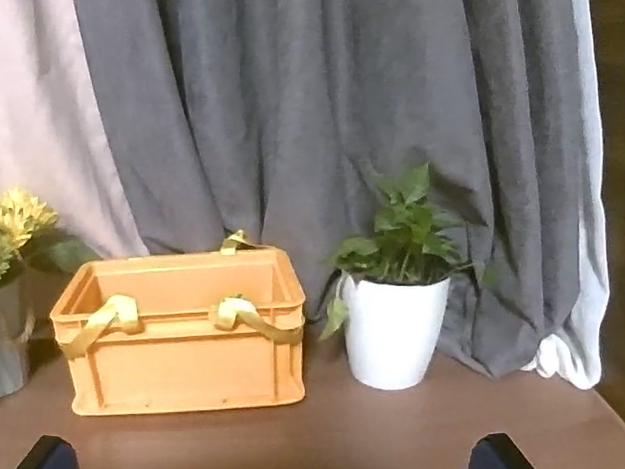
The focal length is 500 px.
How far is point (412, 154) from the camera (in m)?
0.61
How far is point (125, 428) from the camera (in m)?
0.56
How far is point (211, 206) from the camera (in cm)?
69.2
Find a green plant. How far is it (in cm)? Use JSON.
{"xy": [406, 250], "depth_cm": 57.3}
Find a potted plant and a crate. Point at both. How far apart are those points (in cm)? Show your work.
Potted plant: pixel (393, 287), depth ≈ 55.3 cm
Crate: pixel (199, 330), depth ≈ 54.2 cm
Offset in the image plane ≈ 22.1 cm
Depth offset = 55.3 − 54.2 = 1.1 cm
Distance = √(offset in the image plane² + depth offset²) = √(22.1² + 1.1²) = 22.1 cm
